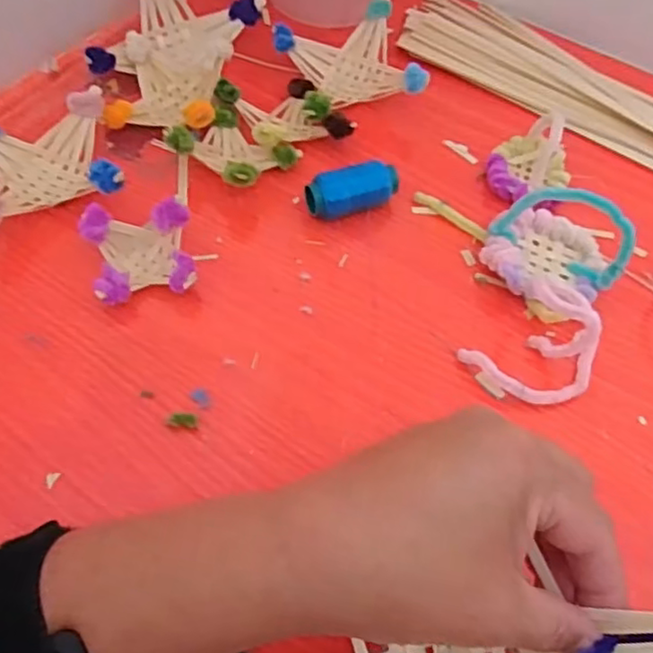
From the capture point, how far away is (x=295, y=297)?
36.4 cm

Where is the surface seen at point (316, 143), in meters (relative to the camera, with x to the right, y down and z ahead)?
(-0.006, -0.117, 0.429)

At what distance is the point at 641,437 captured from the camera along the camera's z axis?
0.33m

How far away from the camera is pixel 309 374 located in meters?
0.34

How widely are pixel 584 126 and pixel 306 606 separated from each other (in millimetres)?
395

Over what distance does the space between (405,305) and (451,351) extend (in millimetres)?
37

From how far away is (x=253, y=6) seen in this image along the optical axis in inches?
18.33

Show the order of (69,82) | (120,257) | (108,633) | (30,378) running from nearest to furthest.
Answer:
1. (108,633)
2. (30,378)
3. (120,257)
4. (69,82)

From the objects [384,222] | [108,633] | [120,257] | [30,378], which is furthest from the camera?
[384,222]

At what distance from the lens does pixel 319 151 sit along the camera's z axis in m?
0.42

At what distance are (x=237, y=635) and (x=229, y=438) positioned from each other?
0.453 feet

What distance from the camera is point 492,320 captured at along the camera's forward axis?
0.37m

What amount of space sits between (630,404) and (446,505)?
0.641 feet

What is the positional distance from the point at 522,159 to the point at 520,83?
77 mm

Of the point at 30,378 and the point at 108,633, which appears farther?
the point at 30,378

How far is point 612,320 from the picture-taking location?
1.212 ft

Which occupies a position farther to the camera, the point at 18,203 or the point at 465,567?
the point at 18,203

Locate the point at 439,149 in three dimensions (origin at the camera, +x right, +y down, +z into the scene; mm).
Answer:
(76, -117, 442)

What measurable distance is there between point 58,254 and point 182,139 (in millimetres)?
98

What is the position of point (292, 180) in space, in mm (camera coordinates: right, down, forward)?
(-21, -90, 412)

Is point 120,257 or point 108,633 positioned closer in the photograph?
point 108,633

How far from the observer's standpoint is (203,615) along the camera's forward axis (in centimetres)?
18.1

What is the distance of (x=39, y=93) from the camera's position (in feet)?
1.45
